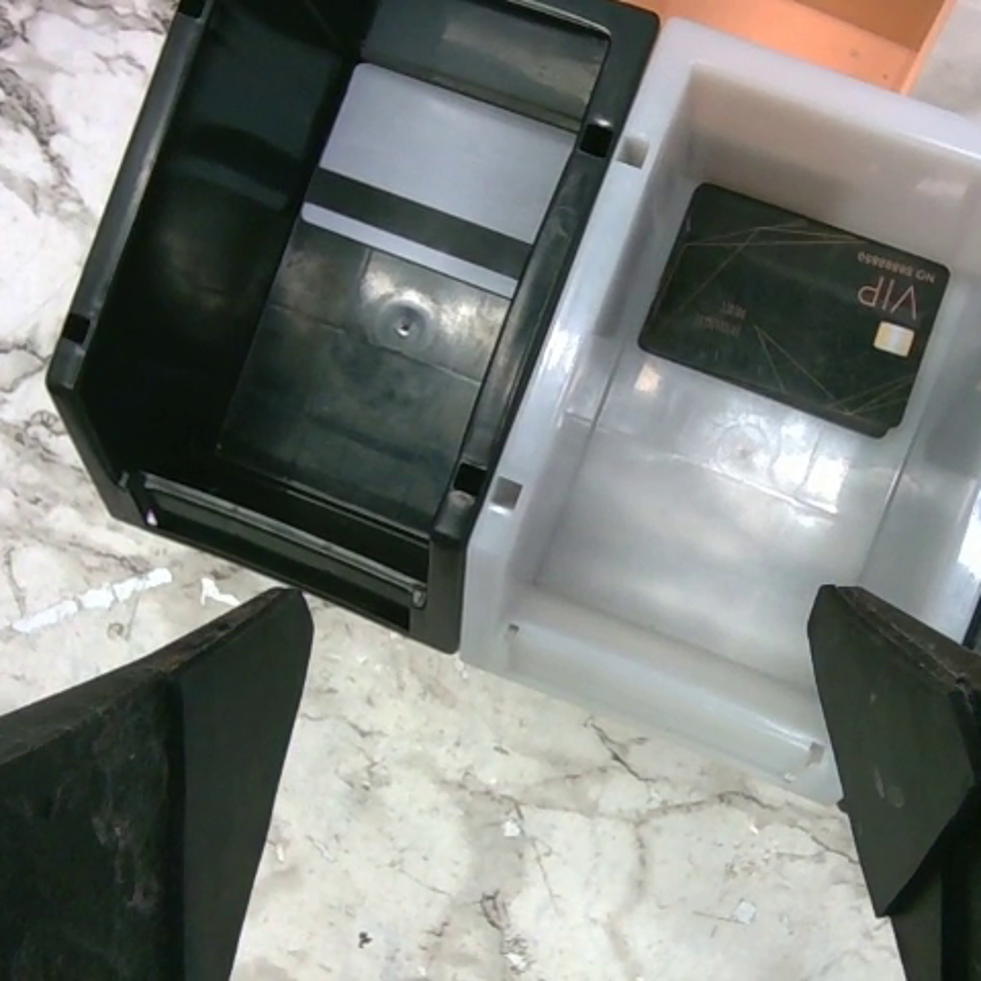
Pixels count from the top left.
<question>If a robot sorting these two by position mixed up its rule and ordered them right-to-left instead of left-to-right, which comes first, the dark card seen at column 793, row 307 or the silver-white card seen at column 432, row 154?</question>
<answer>The dark card.</answer>
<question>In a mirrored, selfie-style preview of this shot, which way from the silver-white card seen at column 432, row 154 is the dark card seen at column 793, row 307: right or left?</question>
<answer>Left.</answer>
